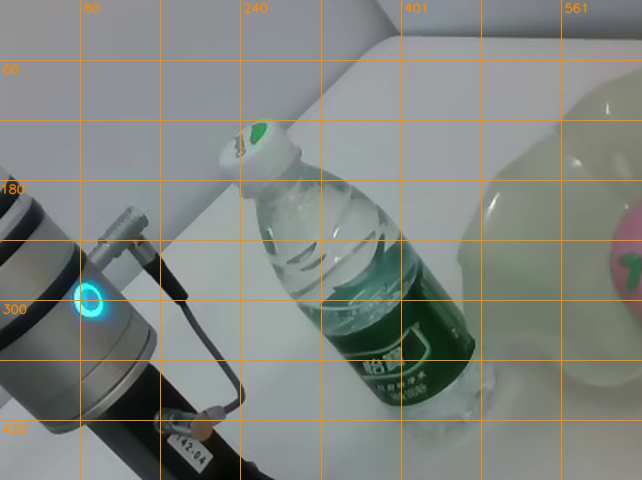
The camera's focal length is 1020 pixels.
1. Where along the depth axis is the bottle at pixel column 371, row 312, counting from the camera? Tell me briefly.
Estimated at 45.9 cm.
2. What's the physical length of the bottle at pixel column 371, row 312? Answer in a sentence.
I'd guess 18.0 cm.
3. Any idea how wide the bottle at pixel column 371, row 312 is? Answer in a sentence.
It measures about 5.9 cm.
